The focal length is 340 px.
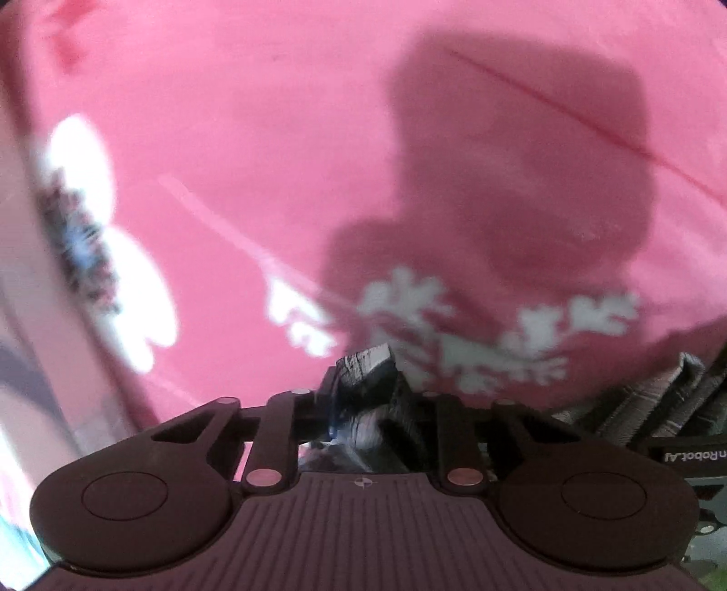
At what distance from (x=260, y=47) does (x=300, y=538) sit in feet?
0.55

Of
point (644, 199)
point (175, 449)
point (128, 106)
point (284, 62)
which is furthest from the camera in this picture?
point (128, 106)

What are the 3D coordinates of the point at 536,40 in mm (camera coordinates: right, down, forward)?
(60, -90, 80)

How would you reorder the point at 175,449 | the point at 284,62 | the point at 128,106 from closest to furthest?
the point at 175,449 → the point at 284,62 → the point at 128,106

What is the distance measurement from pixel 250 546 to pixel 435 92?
0.14m

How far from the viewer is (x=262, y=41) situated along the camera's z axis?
0.11 meters

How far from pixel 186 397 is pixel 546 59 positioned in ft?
1.23

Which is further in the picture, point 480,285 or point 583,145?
point 480,285

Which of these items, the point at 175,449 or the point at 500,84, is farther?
the point at 500,84

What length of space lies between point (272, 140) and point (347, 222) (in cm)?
5.1

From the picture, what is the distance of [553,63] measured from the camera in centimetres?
8.3

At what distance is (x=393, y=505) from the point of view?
5.6 centimetres

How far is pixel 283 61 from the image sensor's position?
11.4cm

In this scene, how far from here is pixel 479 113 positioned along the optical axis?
104 millimetres

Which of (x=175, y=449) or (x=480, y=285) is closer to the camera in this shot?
(x=175, y=449)

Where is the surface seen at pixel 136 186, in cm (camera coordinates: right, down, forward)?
(-14.7, -7.4, 17.5)

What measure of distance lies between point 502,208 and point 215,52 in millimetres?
148

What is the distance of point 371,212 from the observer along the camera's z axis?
0.14 metres

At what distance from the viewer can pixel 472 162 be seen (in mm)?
114

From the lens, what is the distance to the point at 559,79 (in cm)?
8.6

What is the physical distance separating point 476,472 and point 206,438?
6.2 centimetres

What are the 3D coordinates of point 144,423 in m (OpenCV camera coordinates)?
(-0.262, 0.146, 0.325)

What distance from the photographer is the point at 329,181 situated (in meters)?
0.14
